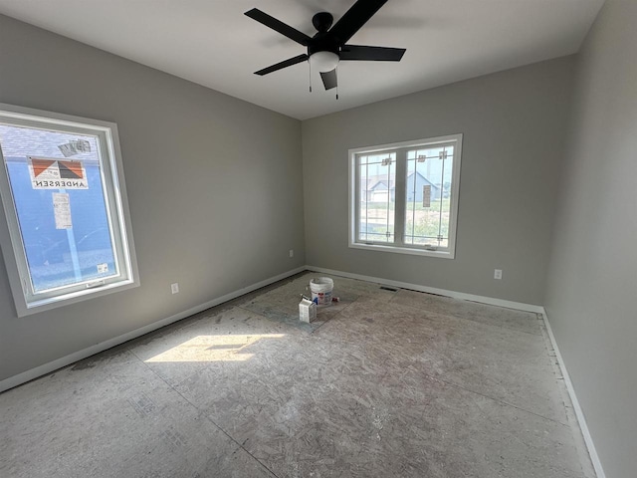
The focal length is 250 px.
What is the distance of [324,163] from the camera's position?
419 cm

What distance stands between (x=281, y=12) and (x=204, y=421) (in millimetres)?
2822

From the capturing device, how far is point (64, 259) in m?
2.15

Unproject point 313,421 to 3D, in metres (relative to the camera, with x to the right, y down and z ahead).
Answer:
(-0.03, 1.13, 1.56)

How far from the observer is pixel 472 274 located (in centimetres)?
317

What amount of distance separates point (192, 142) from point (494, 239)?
3.67 meters

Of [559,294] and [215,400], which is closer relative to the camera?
[215,400]

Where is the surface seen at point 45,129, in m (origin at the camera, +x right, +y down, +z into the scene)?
(-2.16, -0.86, 2.00)

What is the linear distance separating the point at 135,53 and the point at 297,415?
10.6 feet

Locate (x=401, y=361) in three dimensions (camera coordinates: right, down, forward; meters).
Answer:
(0.69, 1.02, 2.09)

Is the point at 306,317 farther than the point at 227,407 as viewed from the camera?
Yes

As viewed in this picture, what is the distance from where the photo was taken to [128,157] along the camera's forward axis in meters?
2.40

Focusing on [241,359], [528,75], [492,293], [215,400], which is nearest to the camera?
[215,400]

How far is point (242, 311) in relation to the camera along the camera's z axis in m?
3.08

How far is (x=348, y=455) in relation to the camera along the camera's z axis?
4.44ft

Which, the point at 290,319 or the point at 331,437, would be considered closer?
the point at 331,437

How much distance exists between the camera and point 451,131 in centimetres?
306

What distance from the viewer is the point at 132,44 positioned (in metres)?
2.12

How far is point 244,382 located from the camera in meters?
1.91

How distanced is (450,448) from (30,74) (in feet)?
12.2

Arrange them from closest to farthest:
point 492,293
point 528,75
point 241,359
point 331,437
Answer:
point 331,437, point 241,359, point 528,75, point 492,293

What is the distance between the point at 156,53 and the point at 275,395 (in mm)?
3034

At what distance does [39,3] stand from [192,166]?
1474 mm
